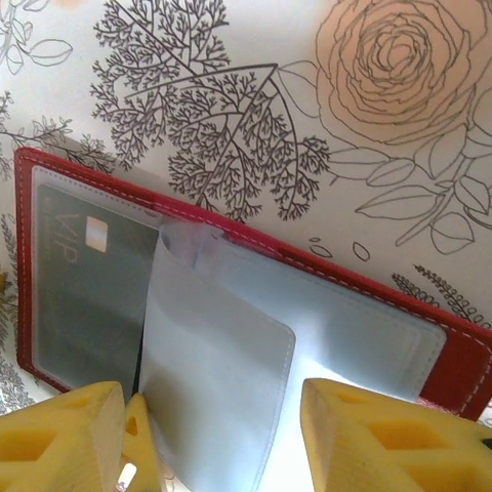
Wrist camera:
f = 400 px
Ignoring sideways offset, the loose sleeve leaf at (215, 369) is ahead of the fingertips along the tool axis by 17 millimetres.
